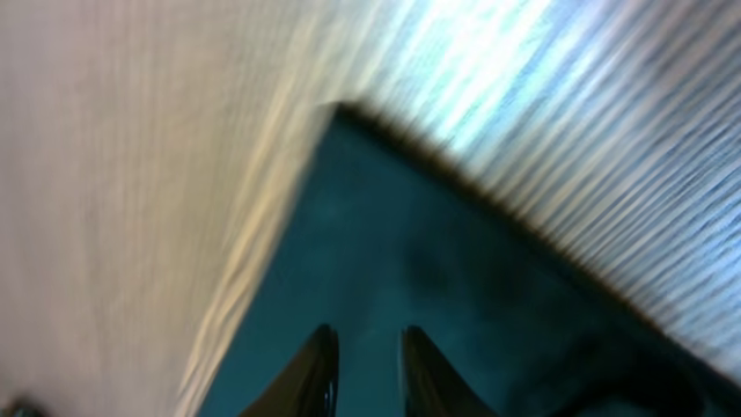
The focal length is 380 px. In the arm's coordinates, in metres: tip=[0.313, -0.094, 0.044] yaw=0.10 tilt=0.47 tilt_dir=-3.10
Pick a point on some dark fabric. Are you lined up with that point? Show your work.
Dark fabric: at (400, 255)
Spot straight below the gripper: (433, 250)
Error right in the picture ≈ -0.013 m
Error up in the picture ≈ -0.006 m
Picture right, in the arm's axes = (cos(yaw), sin(yaw)) = (cos(0.10), sin(0.10)) = (0.995, 0.100)
Picture up, in the arm's axes = (-sin(yaw), cos(yaw)) = (-0.100, 0.995)
Move = error right × picture right + error up × picture up = -0.013 × (0.995, 0.100) + (-0.006) × (-0.100, 0.995) = (-0.012, -0.007) m
Goal = tip + move = (0.313, -0.094) + (-0.012, -0.007) = (0.301, -0.101) m
Distance to move = √((-0.012)² + (-0.007)²) = 0.014 m
Lined up (within 0.02 m)? 0.014 < 0.02, so yes
